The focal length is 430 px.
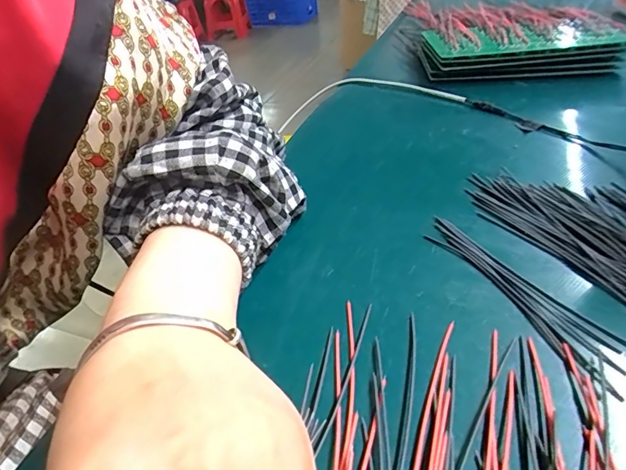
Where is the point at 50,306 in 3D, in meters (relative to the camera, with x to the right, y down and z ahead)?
(-0.160, 0.043, 0.255)

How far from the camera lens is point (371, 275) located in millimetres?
253

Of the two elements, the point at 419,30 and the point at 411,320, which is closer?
the point at 411,320

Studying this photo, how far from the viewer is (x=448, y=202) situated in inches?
11.69

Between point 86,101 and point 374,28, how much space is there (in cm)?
145.0

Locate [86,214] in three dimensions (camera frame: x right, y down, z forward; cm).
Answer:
(-11.2, -1.0, 20.6)

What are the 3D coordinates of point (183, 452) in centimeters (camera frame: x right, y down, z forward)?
(-3.0, 5.0, 9.9)

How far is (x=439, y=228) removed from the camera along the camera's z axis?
0.278m

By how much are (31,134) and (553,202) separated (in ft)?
0.983

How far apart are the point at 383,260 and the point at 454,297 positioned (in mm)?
46

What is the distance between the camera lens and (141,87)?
0.689 feet

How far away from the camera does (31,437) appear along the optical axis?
257 mm

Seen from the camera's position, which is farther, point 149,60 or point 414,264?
point 414,264

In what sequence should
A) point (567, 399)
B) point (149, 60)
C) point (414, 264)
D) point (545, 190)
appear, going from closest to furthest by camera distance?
point (567, 399), point (149, 60), point (414, 264), point (545, 190)

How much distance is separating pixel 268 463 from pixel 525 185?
26.2 cm

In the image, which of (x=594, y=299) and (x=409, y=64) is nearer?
(x=594, y=299)

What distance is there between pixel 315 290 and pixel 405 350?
60 mm

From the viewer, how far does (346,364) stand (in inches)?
8.23

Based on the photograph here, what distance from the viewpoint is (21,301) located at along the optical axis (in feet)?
0.810

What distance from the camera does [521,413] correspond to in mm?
186

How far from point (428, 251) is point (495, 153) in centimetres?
12.2

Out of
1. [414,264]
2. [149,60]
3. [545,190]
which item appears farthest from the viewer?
[545,190]

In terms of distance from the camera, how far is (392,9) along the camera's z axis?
136.0 centimetres
